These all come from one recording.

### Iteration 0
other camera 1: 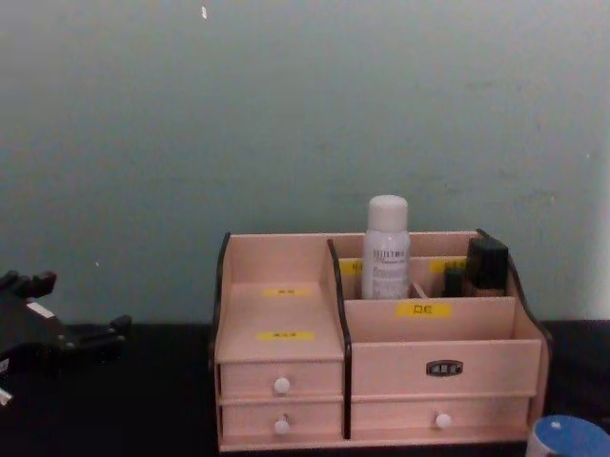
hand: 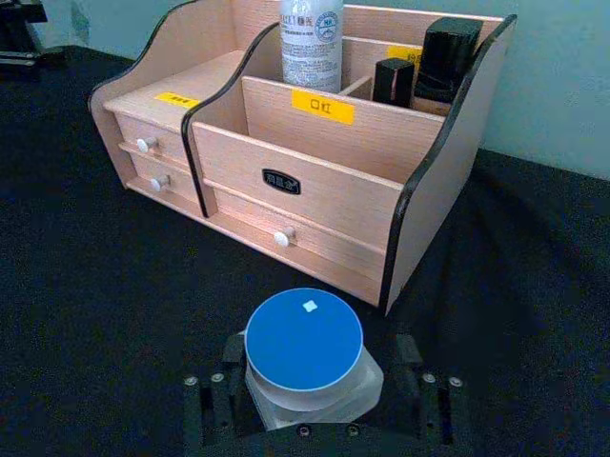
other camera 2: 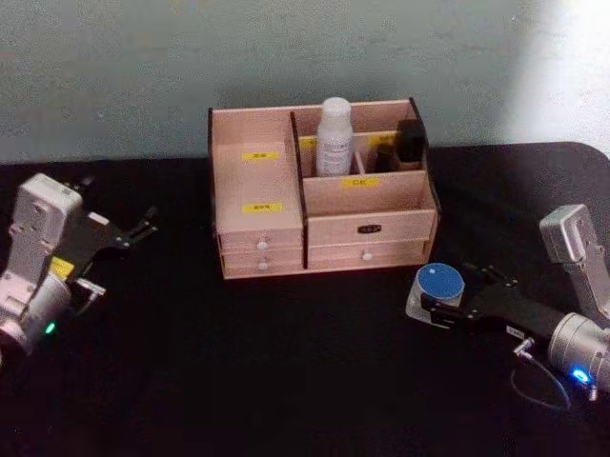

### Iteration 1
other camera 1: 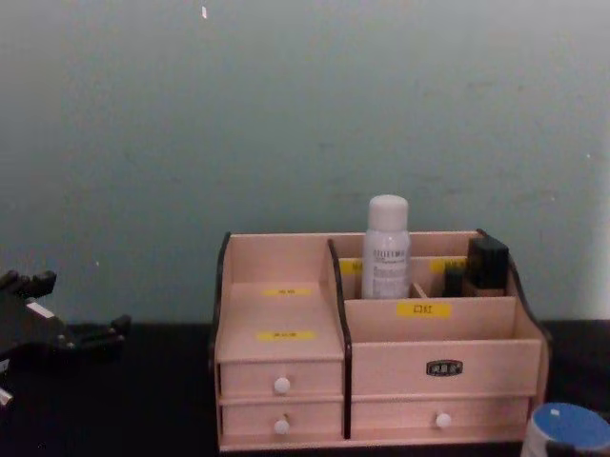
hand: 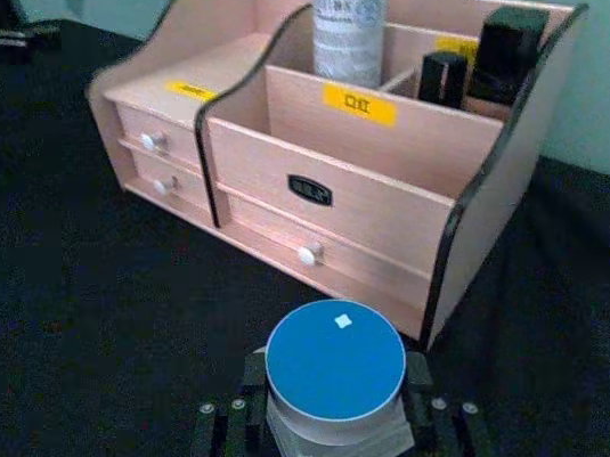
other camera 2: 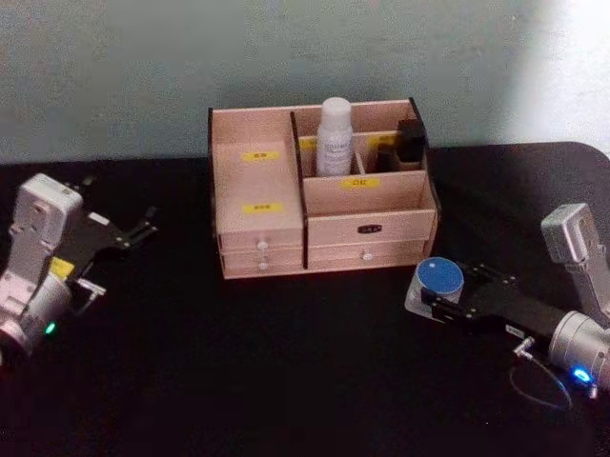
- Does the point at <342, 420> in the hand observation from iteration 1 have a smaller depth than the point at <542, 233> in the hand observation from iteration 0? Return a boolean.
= true
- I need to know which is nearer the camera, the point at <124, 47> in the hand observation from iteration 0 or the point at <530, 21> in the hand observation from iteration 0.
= point at <530, 21> in the hand observation from iteration 0
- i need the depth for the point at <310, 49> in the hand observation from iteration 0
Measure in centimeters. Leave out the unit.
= 25.7
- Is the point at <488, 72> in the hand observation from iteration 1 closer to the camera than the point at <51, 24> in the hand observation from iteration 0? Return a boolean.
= true
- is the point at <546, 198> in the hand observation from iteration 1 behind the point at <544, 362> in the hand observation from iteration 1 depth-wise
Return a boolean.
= true
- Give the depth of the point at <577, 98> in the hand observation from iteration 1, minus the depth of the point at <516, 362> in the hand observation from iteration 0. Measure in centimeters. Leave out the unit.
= 15.6
